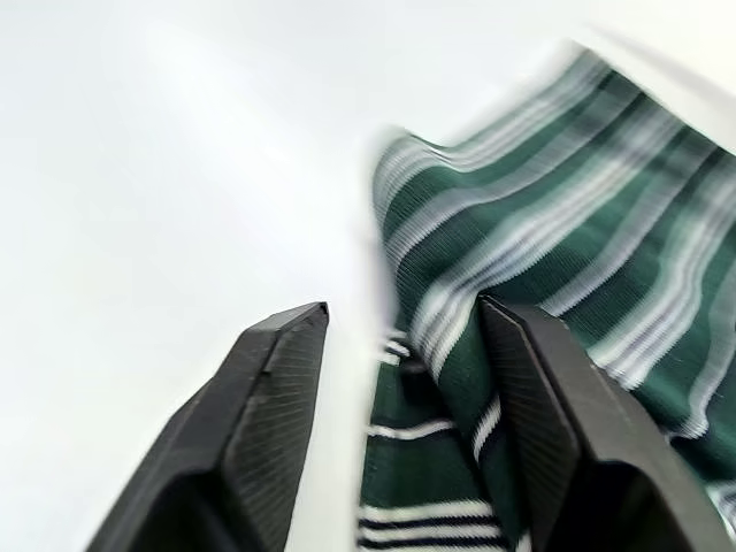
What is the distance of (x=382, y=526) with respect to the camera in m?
0.08

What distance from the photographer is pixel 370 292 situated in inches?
4.33

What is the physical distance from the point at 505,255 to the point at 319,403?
0.07m

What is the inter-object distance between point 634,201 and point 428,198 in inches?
2.63

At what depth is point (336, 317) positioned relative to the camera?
0.348 feet

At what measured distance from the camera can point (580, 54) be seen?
5.44 inches

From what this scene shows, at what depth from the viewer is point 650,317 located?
0.09 metres

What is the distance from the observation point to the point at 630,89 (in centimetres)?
12.9

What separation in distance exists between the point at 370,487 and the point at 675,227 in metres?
0.12

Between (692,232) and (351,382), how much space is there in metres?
0.12

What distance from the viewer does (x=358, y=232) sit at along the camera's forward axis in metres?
0.12

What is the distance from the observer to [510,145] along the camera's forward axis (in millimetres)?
121

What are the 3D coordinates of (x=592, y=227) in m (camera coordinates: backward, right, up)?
(-0.103, 0.063, 0.020)

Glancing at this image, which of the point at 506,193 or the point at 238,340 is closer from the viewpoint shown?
the point at 238,340

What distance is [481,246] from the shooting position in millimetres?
95

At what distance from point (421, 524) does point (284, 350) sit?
0.05m

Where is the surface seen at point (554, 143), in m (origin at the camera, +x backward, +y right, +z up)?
(-0.121, 0.061, 0.052)

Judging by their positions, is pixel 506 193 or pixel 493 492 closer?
pixel 493 492

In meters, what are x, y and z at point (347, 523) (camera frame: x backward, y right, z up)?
(-0.084, -0.008, -0.055)
